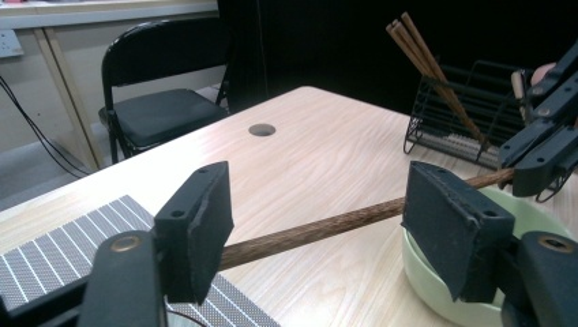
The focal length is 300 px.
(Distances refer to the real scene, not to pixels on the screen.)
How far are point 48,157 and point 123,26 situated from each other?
71.4 centimetres

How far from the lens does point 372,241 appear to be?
0.33 m

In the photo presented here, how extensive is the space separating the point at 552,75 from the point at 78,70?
1.56 meters

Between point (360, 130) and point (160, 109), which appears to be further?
point (160, 109)

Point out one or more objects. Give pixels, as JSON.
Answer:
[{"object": "chopstick", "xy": [321, 228]}]

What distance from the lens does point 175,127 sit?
1014 millimetres

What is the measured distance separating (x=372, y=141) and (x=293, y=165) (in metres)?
0.16

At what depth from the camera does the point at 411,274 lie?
0.849 feet

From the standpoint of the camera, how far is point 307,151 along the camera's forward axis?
1.584 ft

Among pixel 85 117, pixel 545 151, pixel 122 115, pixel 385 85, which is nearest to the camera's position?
pixel 545 151

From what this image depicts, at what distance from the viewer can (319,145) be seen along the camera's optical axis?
1.651ft

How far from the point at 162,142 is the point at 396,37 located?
84.2 centimetres

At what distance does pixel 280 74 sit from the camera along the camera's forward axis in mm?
1591

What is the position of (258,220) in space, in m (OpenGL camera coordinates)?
(-0.038, -0.068, -0.354)

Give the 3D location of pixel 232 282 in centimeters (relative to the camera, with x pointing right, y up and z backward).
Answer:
(-5.5, -11.5, -28.3)

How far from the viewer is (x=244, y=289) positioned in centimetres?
27.8

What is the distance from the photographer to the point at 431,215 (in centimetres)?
8.6

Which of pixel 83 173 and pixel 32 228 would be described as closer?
pixel 32 228
